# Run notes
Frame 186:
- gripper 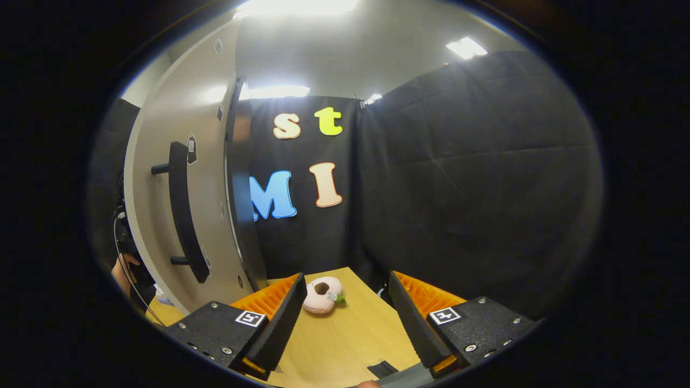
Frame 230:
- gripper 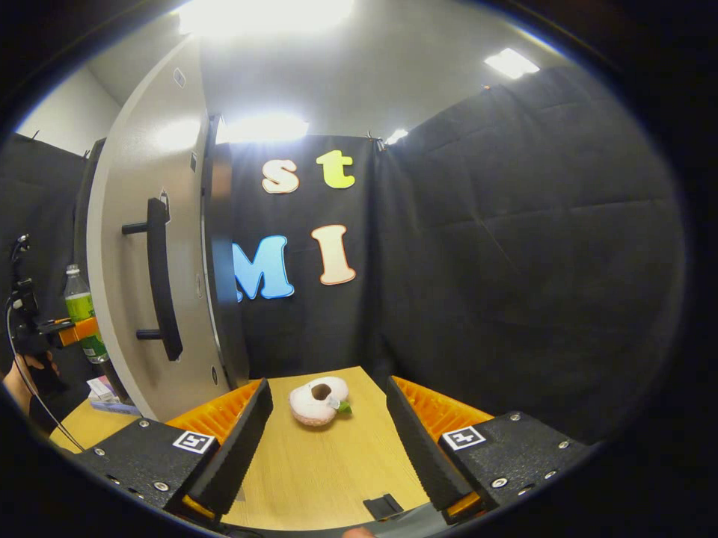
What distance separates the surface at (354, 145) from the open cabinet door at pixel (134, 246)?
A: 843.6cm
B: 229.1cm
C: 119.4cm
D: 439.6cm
C
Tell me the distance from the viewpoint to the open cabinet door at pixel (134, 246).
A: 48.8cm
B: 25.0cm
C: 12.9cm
C
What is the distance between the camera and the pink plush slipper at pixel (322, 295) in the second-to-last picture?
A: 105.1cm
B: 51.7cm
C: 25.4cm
B
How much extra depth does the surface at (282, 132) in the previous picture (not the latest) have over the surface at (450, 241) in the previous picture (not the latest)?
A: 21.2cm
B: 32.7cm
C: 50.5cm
B
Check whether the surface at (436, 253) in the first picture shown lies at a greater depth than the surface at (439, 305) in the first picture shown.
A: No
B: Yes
B
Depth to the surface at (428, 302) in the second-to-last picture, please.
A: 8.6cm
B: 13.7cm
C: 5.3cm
A
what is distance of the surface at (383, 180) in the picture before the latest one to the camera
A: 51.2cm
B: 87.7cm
B
